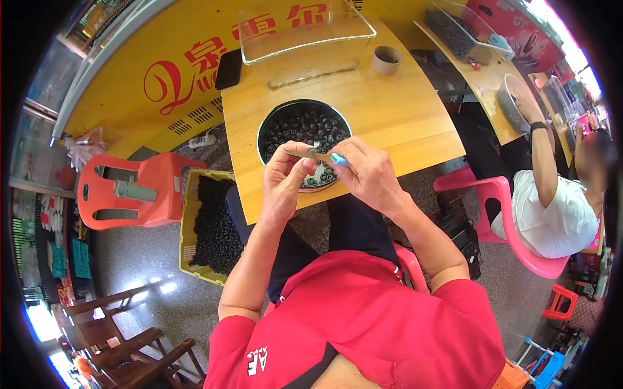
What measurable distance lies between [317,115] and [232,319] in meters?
0.45

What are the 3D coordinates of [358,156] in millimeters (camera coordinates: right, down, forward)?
(61, -62, 264)

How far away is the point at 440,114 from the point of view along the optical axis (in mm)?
431

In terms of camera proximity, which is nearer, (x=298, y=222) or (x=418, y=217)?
(x=418, y=217)

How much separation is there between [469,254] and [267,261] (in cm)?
67.0

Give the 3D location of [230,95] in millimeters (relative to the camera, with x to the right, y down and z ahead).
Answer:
(-236, -302, 471)

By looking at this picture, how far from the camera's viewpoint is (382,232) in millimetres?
548

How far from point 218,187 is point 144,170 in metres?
0.42

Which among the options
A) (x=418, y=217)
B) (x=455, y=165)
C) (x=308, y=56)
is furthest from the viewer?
(x=455, y=165)

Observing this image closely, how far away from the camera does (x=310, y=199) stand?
0.45m

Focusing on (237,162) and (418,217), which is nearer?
(418,217)

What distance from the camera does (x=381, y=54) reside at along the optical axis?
17.14 inches

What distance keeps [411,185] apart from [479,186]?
1.268 feet

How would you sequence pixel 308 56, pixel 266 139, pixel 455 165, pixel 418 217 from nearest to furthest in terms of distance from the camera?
pixel 418 217, pixel 266 139, pixel 308 56, pixel 455 165

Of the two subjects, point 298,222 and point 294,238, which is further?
point 298,222

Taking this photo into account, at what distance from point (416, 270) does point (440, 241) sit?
0.19 metres

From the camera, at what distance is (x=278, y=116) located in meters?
0.44

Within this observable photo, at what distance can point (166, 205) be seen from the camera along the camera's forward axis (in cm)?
70.2

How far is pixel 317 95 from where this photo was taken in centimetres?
45.5

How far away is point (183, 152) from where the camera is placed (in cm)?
102.3

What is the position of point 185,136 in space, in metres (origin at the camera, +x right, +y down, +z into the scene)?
(-0.763, -0.392, 0.960)

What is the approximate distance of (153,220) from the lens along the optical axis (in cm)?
68.3

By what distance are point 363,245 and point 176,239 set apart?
3.511ft
